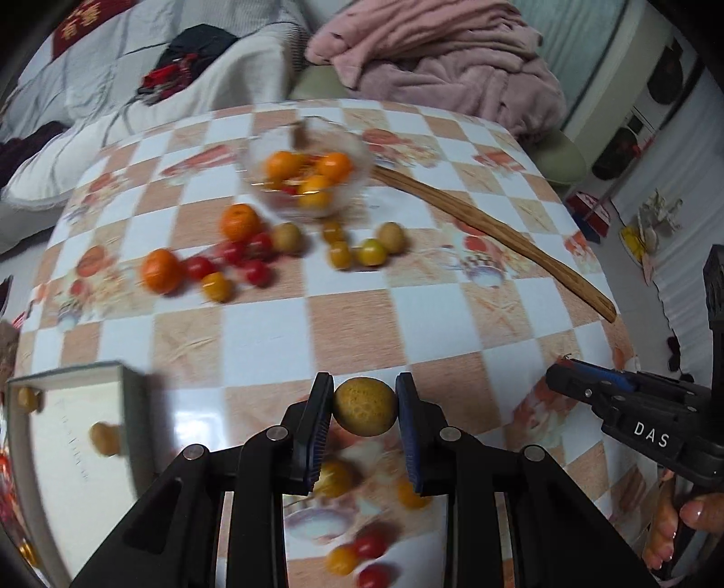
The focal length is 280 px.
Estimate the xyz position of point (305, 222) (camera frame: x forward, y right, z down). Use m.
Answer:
(0.242, -0.054, -0.079)

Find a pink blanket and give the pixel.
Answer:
(435,54)

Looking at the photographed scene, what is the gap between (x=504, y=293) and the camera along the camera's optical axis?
24.1 cm

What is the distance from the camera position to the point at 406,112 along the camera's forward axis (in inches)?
14.27

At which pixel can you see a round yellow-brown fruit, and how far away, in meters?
(365, 407), 0.101 meters

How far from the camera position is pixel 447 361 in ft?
0.668

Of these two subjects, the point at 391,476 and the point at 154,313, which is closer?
the point at 391,476

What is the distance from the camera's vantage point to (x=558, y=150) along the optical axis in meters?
0.616

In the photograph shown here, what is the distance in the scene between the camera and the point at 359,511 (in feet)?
0.485

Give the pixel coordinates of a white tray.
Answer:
[68, 434]

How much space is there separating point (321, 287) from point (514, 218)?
0.828 ft

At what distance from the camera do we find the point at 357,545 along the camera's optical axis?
126 millimetres

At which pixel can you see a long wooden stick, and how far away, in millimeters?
[493,235], 267 millimeters

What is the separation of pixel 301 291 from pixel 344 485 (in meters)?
0.142

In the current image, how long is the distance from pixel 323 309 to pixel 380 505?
0.484 feet

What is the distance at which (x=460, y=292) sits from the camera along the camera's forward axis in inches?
9.18

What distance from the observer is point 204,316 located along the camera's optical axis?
0.623 ft

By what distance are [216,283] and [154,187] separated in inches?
7.93

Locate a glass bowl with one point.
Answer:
[308, 174]

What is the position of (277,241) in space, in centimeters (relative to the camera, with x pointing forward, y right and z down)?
(20.8, -6.9, -5.3)

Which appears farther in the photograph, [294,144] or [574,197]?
[574,197]

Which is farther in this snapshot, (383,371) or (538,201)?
(538,201)
